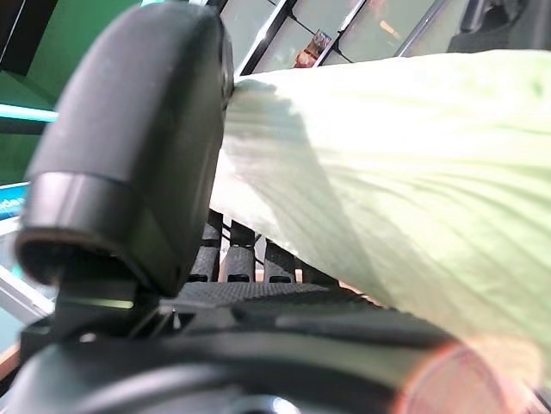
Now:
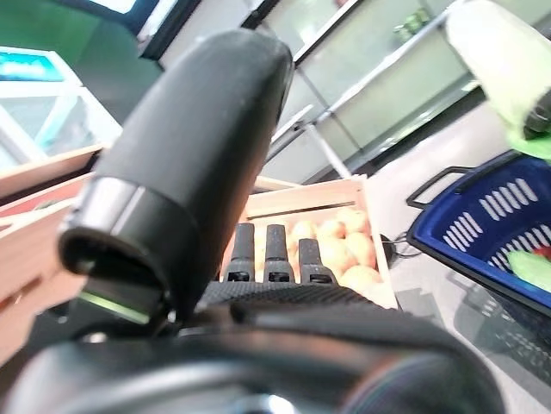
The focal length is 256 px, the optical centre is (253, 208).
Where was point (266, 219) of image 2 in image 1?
hidden
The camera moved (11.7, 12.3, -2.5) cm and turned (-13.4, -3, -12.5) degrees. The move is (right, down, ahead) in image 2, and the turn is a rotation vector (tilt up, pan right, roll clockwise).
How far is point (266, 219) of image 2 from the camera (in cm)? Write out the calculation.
Same point in image 1: hidden, so can't triangulate
Depth by eye ~ 75.2 cm
